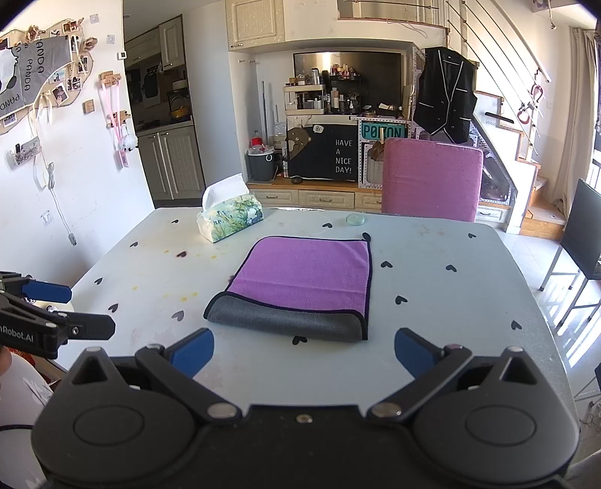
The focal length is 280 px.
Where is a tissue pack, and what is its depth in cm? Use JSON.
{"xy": [236, 213], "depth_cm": 74.3}
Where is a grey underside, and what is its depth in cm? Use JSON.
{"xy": [232, 311], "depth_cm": 49.8}
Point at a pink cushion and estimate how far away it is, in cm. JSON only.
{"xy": [428, 179], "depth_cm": 180.6}
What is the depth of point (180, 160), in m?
2.44
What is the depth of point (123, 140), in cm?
108.6
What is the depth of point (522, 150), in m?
1.64
